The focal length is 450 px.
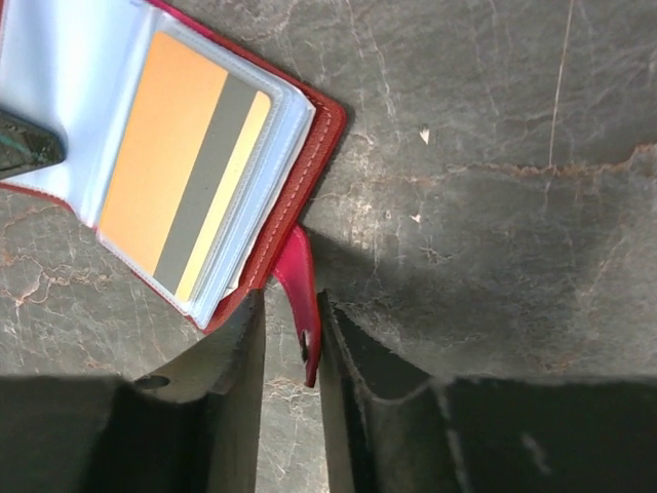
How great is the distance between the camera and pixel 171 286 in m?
0.170

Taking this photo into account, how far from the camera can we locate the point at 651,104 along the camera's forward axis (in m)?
0.108

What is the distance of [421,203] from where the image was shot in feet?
0.441

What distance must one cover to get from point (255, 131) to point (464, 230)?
7.1cm

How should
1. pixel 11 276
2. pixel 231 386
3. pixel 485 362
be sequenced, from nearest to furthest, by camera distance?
pixel 231 386 < pixel 485 362 < pixel 11 276

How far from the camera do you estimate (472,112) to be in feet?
0.407

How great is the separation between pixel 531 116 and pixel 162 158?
0.392ft

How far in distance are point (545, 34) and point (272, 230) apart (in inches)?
3.70

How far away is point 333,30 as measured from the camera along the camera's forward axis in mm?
136

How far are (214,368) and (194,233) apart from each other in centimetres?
8.7

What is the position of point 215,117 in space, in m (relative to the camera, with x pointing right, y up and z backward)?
(-0.038, 0.043, -0.146)

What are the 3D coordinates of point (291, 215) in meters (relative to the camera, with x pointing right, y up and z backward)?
(-0.013, 0.010, -0.147)

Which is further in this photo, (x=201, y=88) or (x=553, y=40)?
(x=201, y=88)

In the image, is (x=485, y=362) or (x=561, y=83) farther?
(x=485, y=362)

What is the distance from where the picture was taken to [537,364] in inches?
5.05

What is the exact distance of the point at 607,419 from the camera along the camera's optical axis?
0.034 m

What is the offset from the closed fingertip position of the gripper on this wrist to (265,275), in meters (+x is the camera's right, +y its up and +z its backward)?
(-0.010, 0.007, -0.008)

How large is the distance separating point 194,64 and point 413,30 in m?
0.071

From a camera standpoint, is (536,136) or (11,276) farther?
(11,276)

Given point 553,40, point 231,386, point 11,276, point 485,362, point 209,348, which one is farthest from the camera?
point 11,276

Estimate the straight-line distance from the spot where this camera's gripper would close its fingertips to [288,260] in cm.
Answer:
1.3

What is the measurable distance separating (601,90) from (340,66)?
0.070 metres

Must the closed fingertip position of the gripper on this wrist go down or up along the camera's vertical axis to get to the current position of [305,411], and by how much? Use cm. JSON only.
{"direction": "down", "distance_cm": 4.5}

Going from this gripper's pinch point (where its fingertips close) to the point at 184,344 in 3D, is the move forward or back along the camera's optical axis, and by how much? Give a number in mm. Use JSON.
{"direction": "forward", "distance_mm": 40}

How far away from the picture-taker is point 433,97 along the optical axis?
0.127m

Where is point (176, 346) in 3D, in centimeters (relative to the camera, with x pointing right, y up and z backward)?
(-6.8, -4.4, -19.2)

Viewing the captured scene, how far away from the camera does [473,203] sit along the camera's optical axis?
0.420 feet
